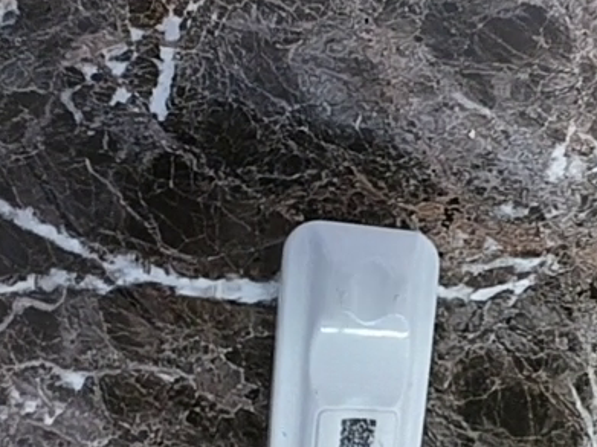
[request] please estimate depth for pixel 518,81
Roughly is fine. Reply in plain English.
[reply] Maybe 19 cm.
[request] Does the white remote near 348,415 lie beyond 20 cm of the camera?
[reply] nope
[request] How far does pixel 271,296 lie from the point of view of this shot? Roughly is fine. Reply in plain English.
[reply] 17 cm, roughly.
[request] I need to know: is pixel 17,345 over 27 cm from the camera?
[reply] nope
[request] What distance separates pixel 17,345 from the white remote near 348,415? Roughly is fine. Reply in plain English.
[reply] ~11 cm
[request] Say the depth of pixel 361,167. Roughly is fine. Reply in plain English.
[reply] 17 cm.
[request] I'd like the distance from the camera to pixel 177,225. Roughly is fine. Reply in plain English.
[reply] About 16 cm.
